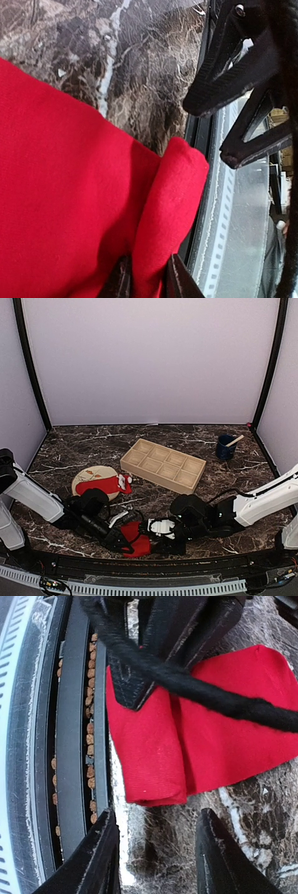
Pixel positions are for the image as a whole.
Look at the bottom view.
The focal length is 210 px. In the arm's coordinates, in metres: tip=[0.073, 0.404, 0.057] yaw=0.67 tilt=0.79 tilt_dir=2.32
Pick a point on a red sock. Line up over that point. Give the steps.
Red sock: at (224, 745)
Spot straight below the gripper: (164, 808)
Offset right in the picture ≈ 0.036 m
Offset up in the picture ≈ 0.038 m
Picture right, in the arm's axes = (cos(yaw), sin(yaw)) = (cos(0.67), sin(0.67)) = (0.784, 0.621)
Picture up, in the arm's axes = (-sin(yaw), cos(yaw)) = (-0.621, 0.784)
Move = offset right * picture right + offset up * picture up = 0.036 * (0.784, 0.621) + 0.038 * (-0.621, 0.784) = (0.005, 0.052) m
Target = tip + move = (0.073, 0.404) + (0.005, 0.052) = (0.078, 0.456) m
Distance to move = sqrt(0.005^2 + 0.052^2) = 0.052 m
Lined up to begin with (within 0.02 m)? 0.052 >= 0.02, so no
